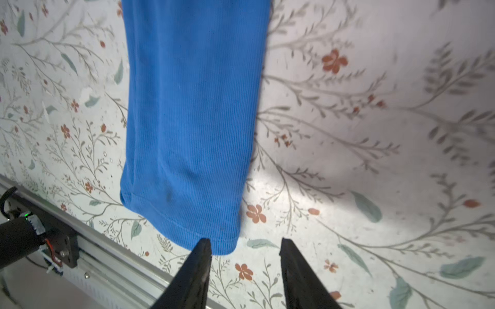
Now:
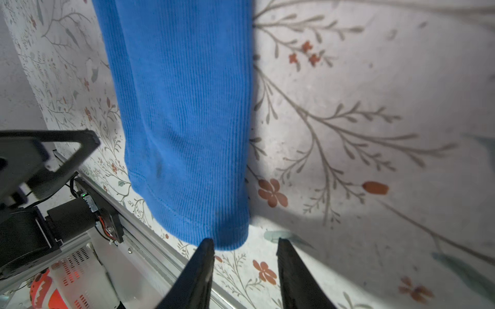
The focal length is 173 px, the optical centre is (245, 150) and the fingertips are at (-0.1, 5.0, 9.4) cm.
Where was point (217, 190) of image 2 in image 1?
[223, 212]
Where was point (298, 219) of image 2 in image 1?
[272, 230]
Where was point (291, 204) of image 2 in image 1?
[268, 221]
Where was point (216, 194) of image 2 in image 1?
[222, 215]
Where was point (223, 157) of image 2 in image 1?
[229, 191]
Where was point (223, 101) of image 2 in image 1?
[232, 155]
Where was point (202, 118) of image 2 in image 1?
[214, 162]
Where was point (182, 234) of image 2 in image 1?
[191, 245]
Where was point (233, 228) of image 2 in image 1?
[232, 239]
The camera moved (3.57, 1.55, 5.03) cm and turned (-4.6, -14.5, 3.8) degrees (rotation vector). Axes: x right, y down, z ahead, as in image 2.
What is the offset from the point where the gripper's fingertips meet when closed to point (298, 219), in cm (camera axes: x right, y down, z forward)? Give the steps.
Match in image 1: (272, 230)
Lens distortion: small
With the camera's turn undone = (272, 230) rotated by (4.6, 14.5, -3.8) degrees = (323, 216)
Parallax in x = 323 - 298 = 25 px
Pixels from centre = 323 - 245 = 78 px
Depth = (focal length × move right - pixels from centre × move ahead) / parallax = (173 × 3.57 - 78 × 5.03) / 25 = (617.61 - 392.34) / 25 = 225.27 / 25 = 9.0 cm
Right of the camera ≈ 2.8 cm
Down from the camera ≈ 3.4 cm
Offset = (right, down, depth) - fingertips = (2.8, 3.4, 9.0) - (-0.1, 5.0, 9.4) = (2.9, -1.6, -0.4) cm
Between the fingers? maybe
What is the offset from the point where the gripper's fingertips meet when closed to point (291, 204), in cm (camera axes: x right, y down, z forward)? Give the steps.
Match in image 1: (268, 221)
Lens distortion: small
With the camera's turn undone = (268, 221) rotated by (4.6, 14.5, -3.8) degrees = (318, 206)
Parallax in x = 318 - 291 = 27 px
Pixels from centre = 318 - 245 = 73 px
Depth = (focal length × move right - pixels from centre × move ahead) / parallax = (173 × 3.57 - 73 × 5.03) / 27 = (617.61 - 367.19) / 27 = 250.42 / 27 = 9.3 cm
Right of the camera ≈ 2.4 cm
Down from the camera ≈ 2.7 cm
Offset = (right, down, depth) - fingertips = (2.4, 2.7, 9.3) - (-0.1, 5.0, 9.4) = (2.5, -2.3, -0.1) cm
Between the fingers? no
